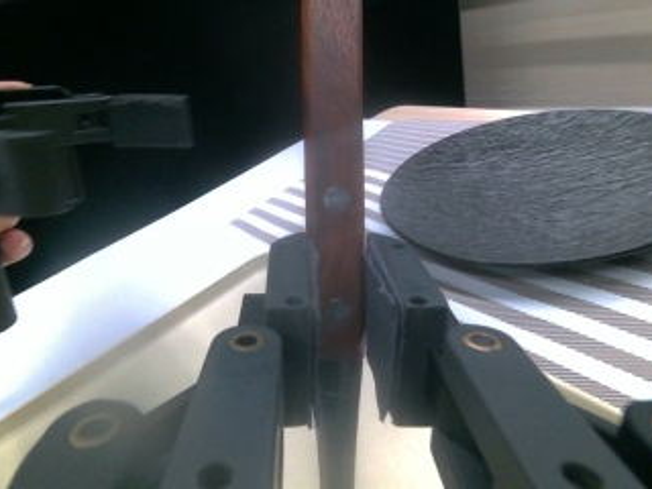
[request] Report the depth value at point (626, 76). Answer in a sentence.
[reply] That's 1277 millimeters.
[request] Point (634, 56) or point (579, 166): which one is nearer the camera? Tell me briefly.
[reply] Point (579, 166), by the look of it.
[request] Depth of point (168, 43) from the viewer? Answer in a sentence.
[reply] Point (168, 43) sits about 750 millimeters away.
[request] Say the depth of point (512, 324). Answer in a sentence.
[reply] I'd say 235 millimeters.
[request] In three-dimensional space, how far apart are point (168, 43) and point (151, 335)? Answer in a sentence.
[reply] They're about 628 millimeters apart.
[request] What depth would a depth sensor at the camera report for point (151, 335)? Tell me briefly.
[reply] Somewhere near 301 millimeters.
